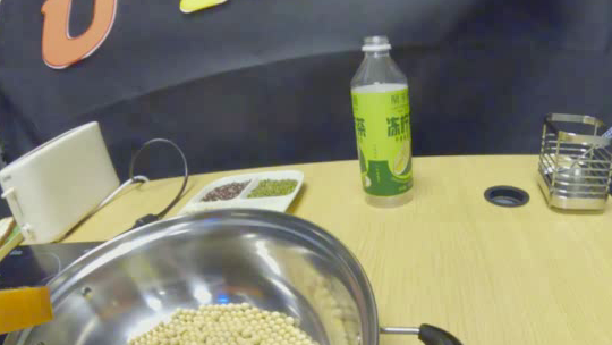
How far is point [458, 329] from me, looking through this camera in inches?
Answer:
About 8.6 inches.
how far is it point [315, 33] to point [458, 329]
In inches, please.
Answer:
Roughly 24.4 inches in a straight line.
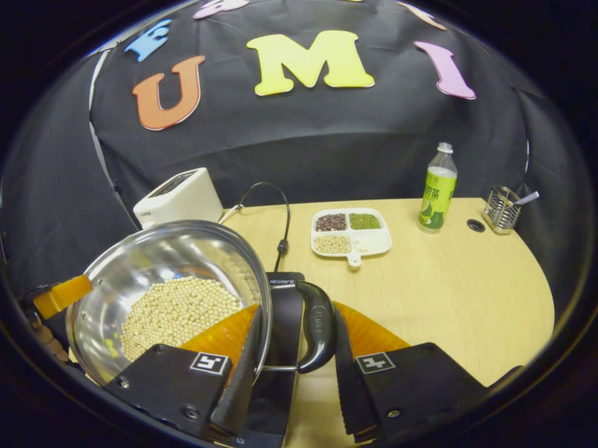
How far is point [192, 207] from me, looking through this camera in inches?
Answer:
About 14.9 inches.
how far is it point [318, 169] to point [192, 207]
In inches, please.
Answer:
Roughly 15.9 inches in a straight line.
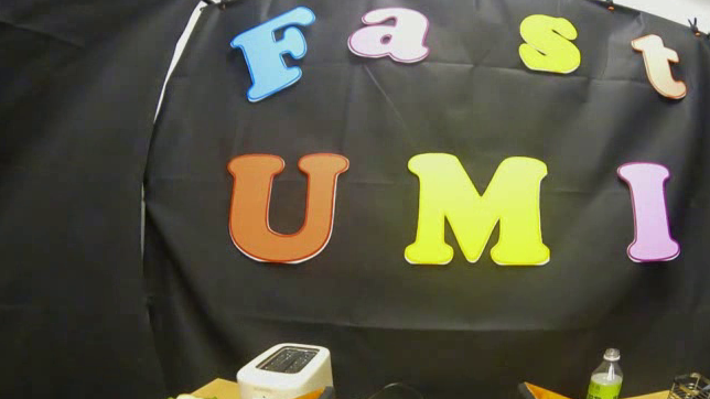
How far is point [440, 107] from me, looking through this camera in inches?
Answer:
About 32.3 inches.
how far is it point [232, 24] to point [305, 327]
In inches, please.
Answer:
Roughly 41.0 inches in a straight line.
